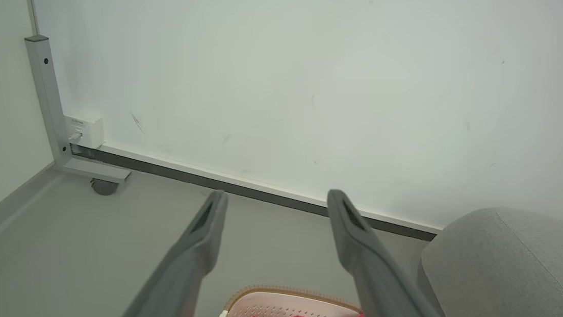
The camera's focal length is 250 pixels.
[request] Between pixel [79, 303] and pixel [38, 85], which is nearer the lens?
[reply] pixel [79, 303]
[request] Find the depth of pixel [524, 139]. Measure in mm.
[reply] 707 mm
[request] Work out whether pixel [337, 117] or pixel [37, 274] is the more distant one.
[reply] pixel [337, 117]
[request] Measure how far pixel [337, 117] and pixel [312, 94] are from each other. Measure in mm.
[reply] 96 mm
